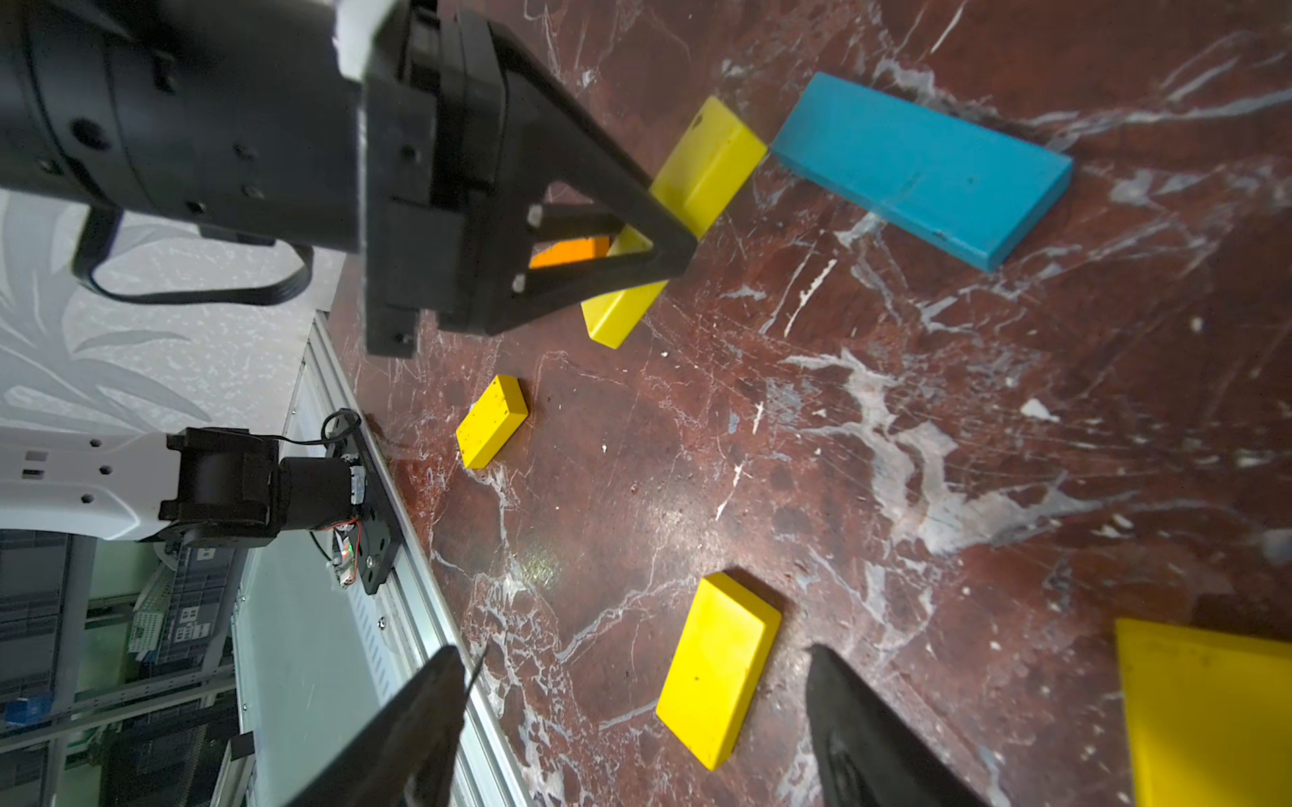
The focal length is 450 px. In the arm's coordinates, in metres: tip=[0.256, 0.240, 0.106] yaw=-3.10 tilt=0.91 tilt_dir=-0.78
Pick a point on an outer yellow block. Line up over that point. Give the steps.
Outer yellow block: pixel (495, 415)
Spot straight below the gripper: (809, 586)
Offset right in the picture: about -0.189 m
Offset up in the picture: about 0.074 m
Picture right, in the arm's axes = (cos(yaw), sin(yaw)) = (cos(-3.10), sin(-3.10)) = (-0.999, -0.042)
Picture up, in the arm's axes = (-sin(yaw), cos(yaw)) = (0.042, -0.999)
Move = offset right * picture right + offset up * picture up = -0.189 * (-0.999, -0.042) + 0.074 * (0.042, -0.999) = (0.192, -0.066) m
Goal = tip + move = (0.256, 0.240) + (0.192, -0.066) = (0.448, 0.174) m
Length of the move = sqrt(0.192^2 + (-0.066)^2) = 0.203 m
Lined up before the move (within 0.02 m)? 0.203 >= 0.02, so no
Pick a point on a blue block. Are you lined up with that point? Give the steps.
Blue block: pixel (966, 186)
Spot straight below the gripper: (809, 586)
Offset right in the picture: about 0.059 m
Offset up in the picture: about 0.119 m
Picture right, in the arm's axes = (cos(yaw), sin(yaw)) = (cos(-3.10), sin(-3.10)) = (-0.999, -0.042)
Picture up, in the arm's axes = (-sin(yaw), cos(yaw)) = (0.042, -0.999)
Move = offset right * picture right + offset up * picture up = 0.059 * (-0.999, -0.042) + 0.119 * (0.042, -0.999) = (-0.054, -0.121) m
Goal = tip + move = (0.256, 0.240) + (-0.054, -0.121) = (0.202, 0.119) m
Length of the move = sqrt((-0.054)^2 + (-0.121)^2) = 0.133 m
Lined up (within 0.02 m)? 0.133 >= 0.02, so no
